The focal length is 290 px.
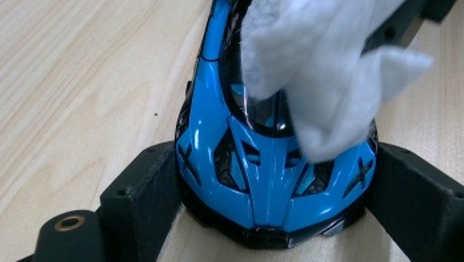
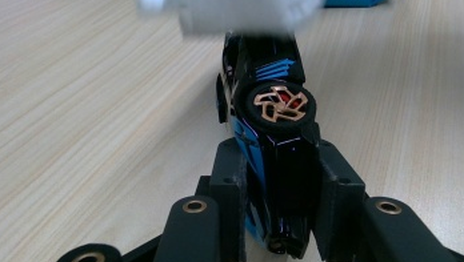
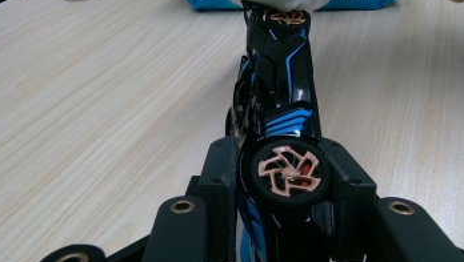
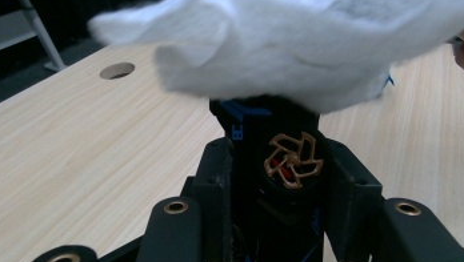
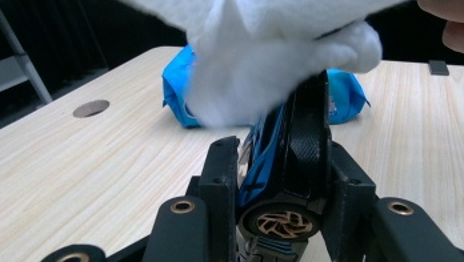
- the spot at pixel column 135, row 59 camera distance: 22.6 inches
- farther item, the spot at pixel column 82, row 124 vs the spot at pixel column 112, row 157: The spot at pixel column 82, row 124
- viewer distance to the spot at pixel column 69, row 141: 13.8 inches
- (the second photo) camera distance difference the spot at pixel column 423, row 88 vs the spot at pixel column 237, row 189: 4.4 inches
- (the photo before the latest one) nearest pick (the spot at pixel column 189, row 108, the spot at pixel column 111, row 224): The spot at pixel column 111, row 224
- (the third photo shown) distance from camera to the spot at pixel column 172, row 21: 11.4 inches
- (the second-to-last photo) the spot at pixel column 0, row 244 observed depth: 8.8 inches
